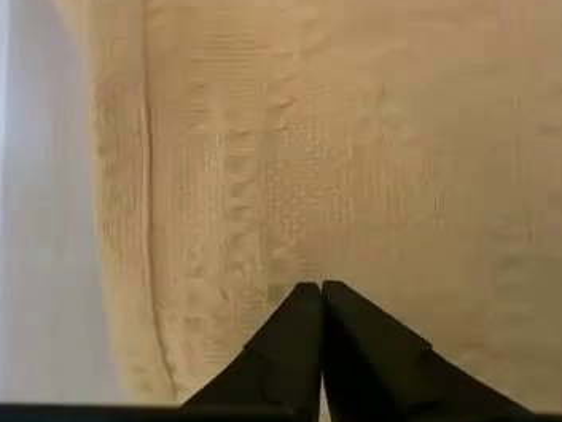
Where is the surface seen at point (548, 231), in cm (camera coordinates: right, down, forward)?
(5.9, 0.5, 11.6)

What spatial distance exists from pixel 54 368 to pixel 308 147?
9.8cm

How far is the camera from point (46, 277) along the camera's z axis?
0.151 metres

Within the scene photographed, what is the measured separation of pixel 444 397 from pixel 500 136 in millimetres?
78

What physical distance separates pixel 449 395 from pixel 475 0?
99 mm

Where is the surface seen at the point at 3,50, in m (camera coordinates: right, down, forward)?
(-0.089, -0.051, 0.161)

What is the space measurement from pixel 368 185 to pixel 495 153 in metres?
0.030

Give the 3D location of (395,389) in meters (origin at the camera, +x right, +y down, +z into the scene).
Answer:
(0.014, 0.022, 0.062)

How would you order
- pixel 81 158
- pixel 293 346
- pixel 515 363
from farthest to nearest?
pixel 81 158 → pixel 515 363 → pixel 293 346

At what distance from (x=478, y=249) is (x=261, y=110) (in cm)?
6.2

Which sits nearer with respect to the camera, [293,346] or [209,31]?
[293,346]

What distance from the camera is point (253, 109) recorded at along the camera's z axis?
132 mm

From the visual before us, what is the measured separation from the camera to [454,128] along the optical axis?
4.83 inches

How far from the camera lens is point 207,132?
134 mm

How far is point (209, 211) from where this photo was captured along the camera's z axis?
0.432ft

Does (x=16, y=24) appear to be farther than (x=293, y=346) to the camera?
Yes

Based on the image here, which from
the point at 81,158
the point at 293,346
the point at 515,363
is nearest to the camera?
the point at 293,346

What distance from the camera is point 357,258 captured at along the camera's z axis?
12.3cm

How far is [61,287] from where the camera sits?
149 mm

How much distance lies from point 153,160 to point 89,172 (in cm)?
2.4

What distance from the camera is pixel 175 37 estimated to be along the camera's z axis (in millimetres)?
138

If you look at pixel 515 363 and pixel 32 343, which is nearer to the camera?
pixel 515 363

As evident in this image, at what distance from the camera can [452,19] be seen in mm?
125
